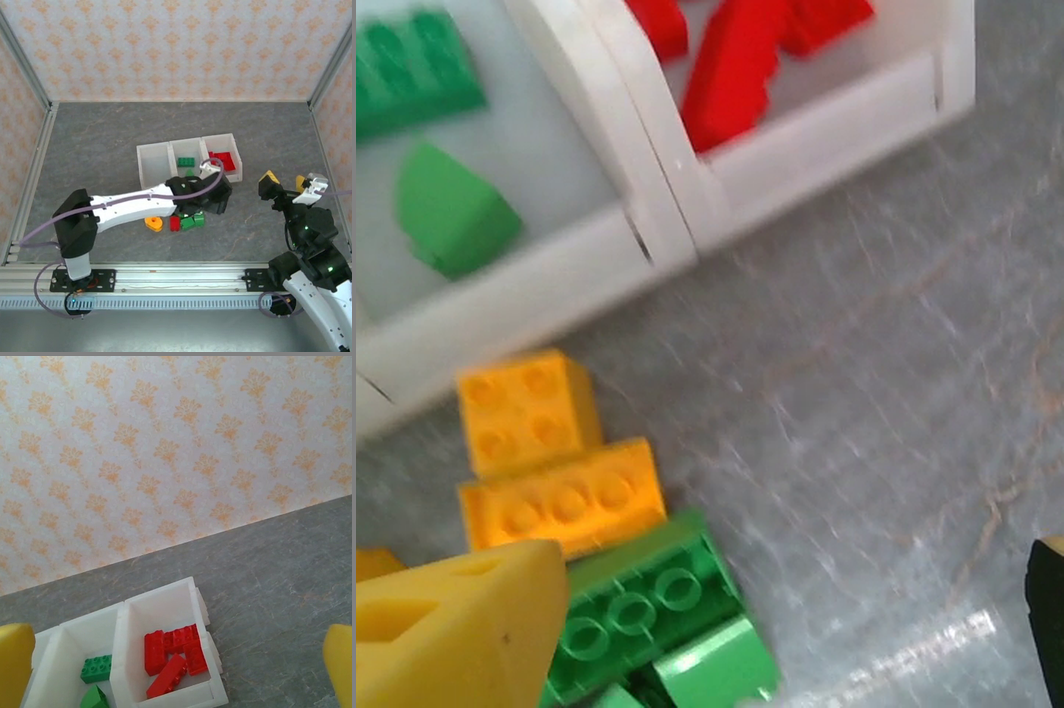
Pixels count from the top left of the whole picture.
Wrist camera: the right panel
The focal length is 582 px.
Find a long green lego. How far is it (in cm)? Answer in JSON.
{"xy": [634, 605], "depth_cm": 18.1}
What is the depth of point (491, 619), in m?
0.075
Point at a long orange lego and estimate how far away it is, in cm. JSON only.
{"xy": [561, 502], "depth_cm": 19.6}
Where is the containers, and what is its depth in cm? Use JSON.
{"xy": [805, 139], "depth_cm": 19.9}
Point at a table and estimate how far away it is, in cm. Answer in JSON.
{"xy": [1025, 294], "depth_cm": 24.0}
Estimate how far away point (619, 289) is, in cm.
19.2
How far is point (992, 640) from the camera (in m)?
0.216
